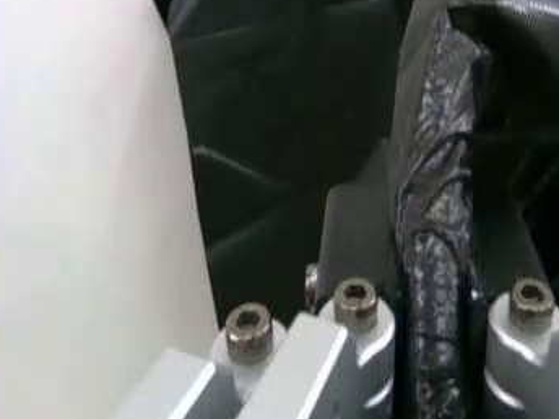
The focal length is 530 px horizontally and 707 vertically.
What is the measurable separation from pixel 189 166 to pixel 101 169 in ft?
0.219

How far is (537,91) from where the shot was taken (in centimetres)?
10.6

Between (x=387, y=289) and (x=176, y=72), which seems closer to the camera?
(x=387, y=289)

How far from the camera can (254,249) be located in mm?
455

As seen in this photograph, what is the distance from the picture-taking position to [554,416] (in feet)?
0.243

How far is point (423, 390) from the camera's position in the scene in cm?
8.9

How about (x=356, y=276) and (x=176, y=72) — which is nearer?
(x=356, y=276)

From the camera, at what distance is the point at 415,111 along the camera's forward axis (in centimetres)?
10.5

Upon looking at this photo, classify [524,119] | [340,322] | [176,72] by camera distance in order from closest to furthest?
1. [340,322]
2. [524,119]
3. [176,72]

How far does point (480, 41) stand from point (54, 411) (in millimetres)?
475

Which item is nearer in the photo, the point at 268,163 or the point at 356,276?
the point at 356,276

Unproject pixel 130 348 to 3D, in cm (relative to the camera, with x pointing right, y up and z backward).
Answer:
(-12.6, -9.0, -49.1)

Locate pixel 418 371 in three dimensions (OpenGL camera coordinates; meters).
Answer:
(0.024, -0.021, -0.090)

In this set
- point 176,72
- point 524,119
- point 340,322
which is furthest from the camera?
point 176,72

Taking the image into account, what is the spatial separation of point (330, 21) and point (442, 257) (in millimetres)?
351

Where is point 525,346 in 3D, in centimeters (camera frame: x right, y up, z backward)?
(3.8, -1.6, -7.8)

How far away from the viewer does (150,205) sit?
0.460m

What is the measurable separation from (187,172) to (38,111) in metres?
0.114

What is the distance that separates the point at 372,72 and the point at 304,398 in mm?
396

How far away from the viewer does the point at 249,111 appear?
0.423 metres

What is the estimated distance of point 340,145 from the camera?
0.454 meters

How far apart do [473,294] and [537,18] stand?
0.044 metres

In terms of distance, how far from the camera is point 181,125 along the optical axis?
0.449 metres
